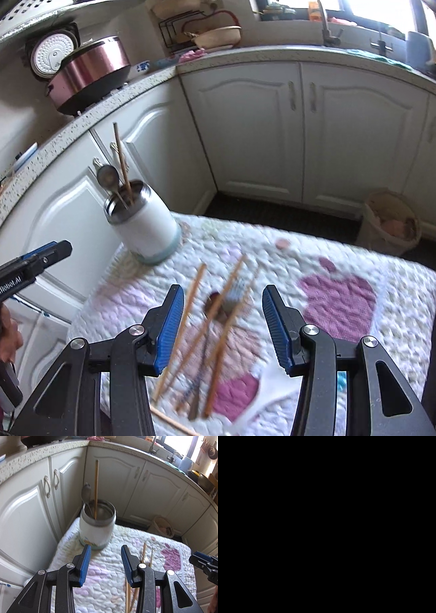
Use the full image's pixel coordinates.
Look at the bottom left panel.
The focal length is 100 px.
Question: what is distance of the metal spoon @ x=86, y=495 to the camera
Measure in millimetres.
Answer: Roughly 220 mm.

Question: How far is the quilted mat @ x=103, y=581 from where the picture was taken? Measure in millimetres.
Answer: Around 243 mm.

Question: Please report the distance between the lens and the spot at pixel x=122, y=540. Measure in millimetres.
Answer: Somewhere near 345 mm.

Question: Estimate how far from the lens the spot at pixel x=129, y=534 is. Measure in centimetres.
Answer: 36.5 cm.

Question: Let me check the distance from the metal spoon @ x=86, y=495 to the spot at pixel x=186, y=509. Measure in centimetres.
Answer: They're about 107.2 cm apart.

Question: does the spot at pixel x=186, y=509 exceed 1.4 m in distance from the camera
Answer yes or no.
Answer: no

